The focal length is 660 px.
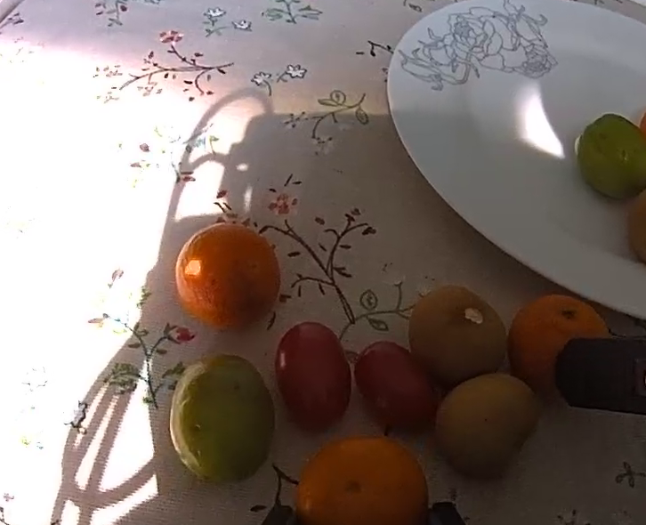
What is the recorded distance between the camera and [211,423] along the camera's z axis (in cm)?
16.1

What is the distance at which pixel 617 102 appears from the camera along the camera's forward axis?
287 millimetres

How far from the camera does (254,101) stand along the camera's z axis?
0.273m

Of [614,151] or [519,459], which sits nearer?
[519,459]

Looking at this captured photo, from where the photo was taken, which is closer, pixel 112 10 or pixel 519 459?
pixel 519 459

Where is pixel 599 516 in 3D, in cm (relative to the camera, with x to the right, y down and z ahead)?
(7.9, 7.1, 16.9)

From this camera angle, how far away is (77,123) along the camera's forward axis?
0.859 ft

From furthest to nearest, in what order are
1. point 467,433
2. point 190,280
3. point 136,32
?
1. point 136,32
2. point 190,280
3. point 467,433

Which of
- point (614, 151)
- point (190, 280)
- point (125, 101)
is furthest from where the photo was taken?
point (125, 101)

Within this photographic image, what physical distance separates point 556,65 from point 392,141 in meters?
0.104

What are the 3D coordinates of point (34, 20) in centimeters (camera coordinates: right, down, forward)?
(-14.8, -12.8, 30.6)

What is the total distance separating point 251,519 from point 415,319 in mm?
72

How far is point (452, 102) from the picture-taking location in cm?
26.4

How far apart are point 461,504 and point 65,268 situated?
0.149 m

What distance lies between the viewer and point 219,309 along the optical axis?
0.624 ft

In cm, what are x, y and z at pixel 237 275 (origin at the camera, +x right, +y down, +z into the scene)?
(-2.5, 0.3, 19.0)

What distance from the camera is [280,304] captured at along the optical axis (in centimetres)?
20.9

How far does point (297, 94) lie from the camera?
0.907ft

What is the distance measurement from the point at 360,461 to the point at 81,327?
107 millimetres

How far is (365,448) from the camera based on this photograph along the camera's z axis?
5.70 inches

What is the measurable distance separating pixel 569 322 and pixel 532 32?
183 mm

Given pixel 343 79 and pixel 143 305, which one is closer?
pixel 143 305

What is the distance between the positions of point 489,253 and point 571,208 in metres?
0.041
